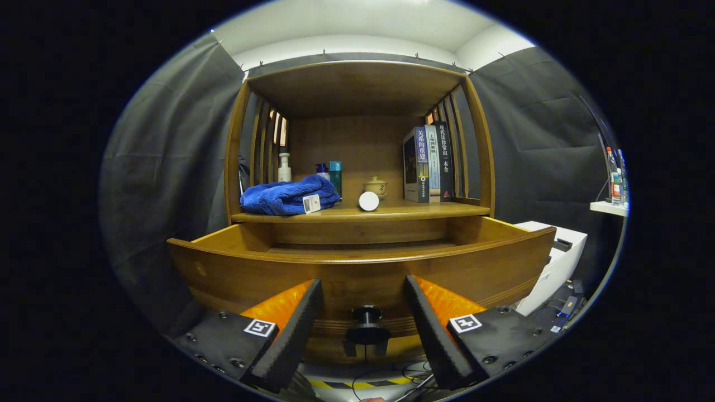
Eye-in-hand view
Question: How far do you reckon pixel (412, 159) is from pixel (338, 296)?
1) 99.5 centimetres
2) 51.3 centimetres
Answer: 2

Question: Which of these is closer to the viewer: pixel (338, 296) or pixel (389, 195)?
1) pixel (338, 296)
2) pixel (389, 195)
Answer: 1

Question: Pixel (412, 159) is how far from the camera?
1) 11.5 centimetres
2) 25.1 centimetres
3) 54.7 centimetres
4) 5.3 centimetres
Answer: 3

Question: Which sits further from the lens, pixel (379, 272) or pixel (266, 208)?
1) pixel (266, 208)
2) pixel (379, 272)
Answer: 1

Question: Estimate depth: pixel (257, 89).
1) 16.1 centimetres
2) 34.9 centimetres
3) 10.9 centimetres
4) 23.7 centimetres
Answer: 2

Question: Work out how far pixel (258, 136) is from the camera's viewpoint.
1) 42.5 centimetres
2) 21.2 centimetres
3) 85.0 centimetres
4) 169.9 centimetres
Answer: 1

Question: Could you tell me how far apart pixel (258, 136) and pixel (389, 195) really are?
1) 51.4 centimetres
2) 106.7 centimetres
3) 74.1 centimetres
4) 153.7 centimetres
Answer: 1

